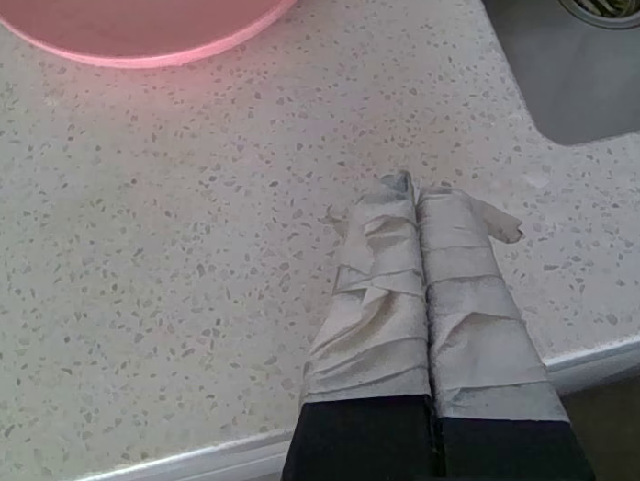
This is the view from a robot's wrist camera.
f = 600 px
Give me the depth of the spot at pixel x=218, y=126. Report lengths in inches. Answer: 12.2 in
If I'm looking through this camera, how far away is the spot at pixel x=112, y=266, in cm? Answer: 28.0 cm
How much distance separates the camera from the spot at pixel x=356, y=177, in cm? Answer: 29.6 cm
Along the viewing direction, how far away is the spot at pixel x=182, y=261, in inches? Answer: 11.0 in
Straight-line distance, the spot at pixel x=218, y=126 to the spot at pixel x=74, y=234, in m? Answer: 0.087 m
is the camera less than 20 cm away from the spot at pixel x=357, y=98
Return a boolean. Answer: false
